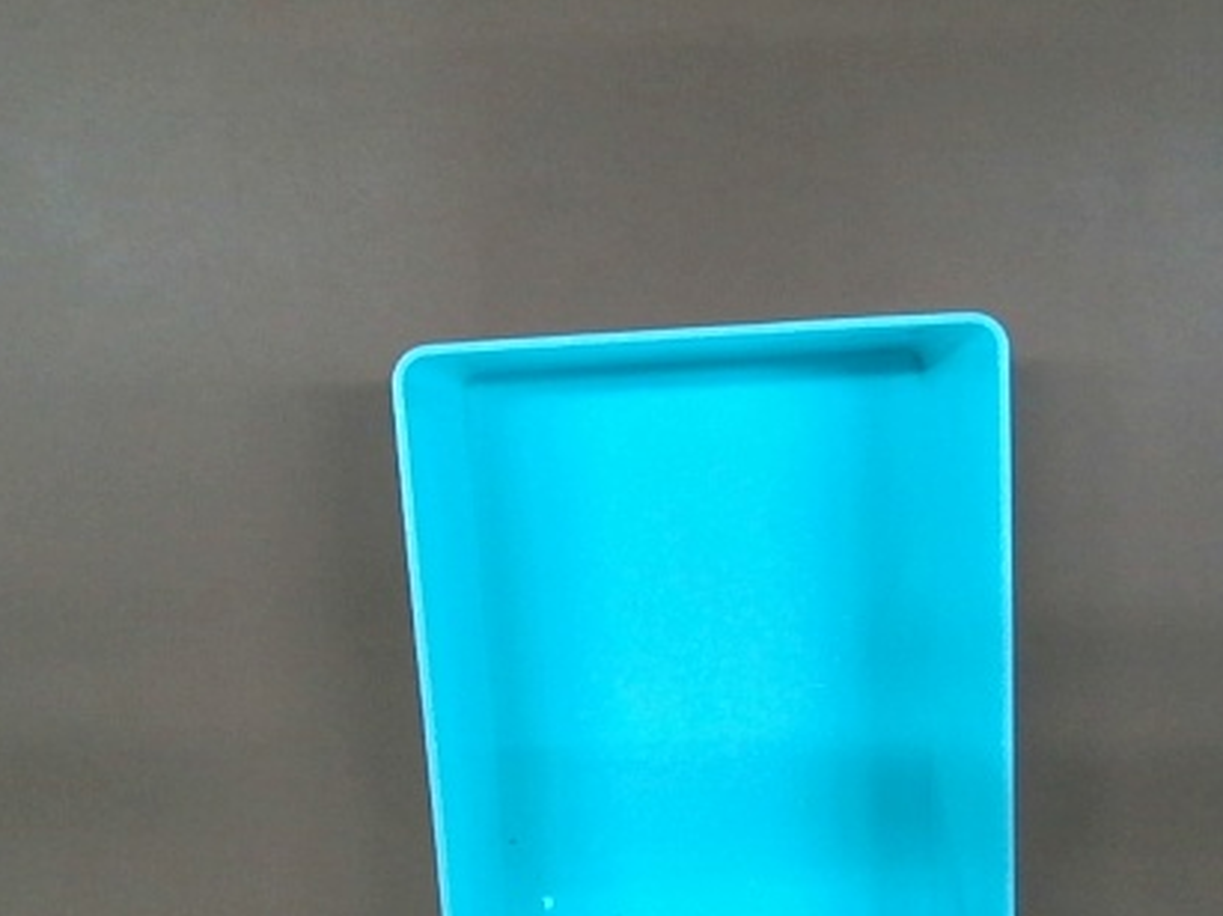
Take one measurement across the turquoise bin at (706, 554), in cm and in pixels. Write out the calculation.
True size ≈ 23.9 cm
Edge pixels: (425, 722), (1011, 687)
Size in the image = √((1011 - 425)² + (722 - 687)²) = 587 px
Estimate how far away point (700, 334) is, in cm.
44.3
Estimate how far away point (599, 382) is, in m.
0.548
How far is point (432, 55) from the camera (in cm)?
53.0
